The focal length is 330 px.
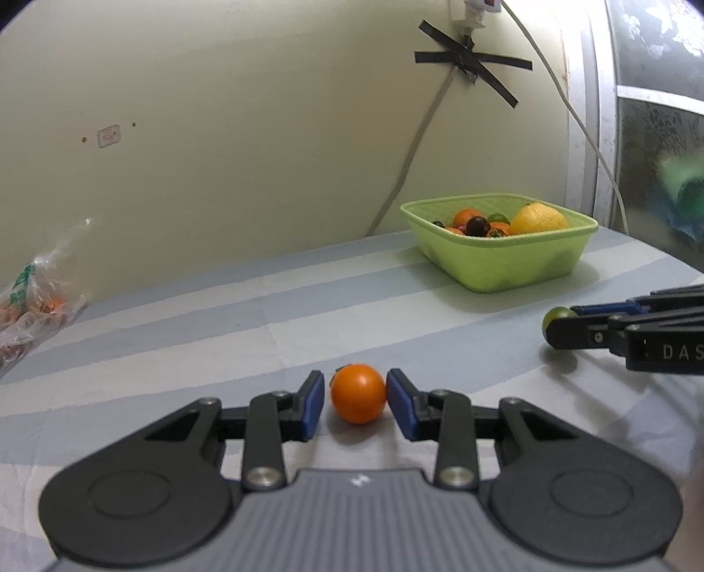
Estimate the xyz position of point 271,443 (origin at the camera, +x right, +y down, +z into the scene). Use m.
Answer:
(-0.021, 0.034, 0.071)

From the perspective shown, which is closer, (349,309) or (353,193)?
(349,309)

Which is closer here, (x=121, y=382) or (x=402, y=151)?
(x=121, y=382)

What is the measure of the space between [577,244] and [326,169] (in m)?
0.318

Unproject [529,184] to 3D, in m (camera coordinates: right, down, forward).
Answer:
(0.311, -0.214, 0.522)

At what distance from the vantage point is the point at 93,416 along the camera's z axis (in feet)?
0.580

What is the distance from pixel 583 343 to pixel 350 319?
0.570 feet

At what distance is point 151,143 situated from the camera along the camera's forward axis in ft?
1.048

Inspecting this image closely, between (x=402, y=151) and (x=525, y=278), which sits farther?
(x=402, y=151)

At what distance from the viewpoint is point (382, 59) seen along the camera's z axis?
35.9 centimetres

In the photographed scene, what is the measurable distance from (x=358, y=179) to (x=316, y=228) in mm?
89

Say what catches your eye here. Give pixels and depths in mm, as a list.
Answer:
- striped tablecloth (185, 335): 270 mm
- light-green plastic basket (506, 264): 252 mm

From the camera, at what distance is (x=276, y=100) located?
35.0 cm

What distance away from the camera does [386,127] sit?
40.9 centimetres

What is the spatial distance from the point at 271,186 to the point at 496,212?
0.980 ft

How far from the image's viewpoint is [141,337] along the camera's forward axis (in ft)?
0.890

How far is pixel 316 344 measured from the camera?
23.8 cm

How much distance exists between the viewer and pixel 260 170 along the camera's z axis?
386 mm
